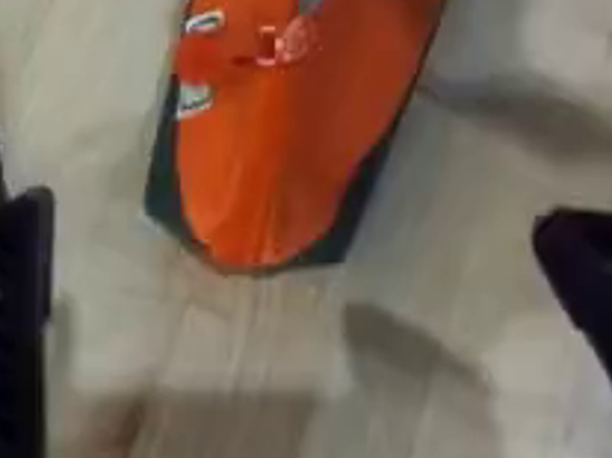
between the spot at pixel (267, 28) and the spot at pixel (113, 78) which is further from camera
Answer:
The spot at pixel (113, 78) is further.
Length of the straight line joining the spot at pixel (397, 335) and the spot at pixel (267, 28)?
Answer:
Somewhere around 135 mm.
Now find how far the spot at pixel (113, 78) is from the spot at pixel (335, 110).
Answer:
It comes to 106 mm.
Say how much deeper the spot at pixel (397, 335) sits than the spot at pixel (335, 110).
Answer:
Around 53 mm, I think.
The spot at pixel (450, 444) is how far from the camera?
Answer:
The camera is 401 mm from the spot at pixel (450, 444).
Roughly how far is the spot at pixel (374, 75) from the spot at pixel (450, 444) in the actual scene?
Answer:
Roughly 132 mm in a straight line.
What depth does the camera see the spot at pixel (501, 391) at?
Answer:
Close to 409 mm.
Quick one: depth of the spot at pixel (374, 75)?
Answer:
The depth is 373 mm.
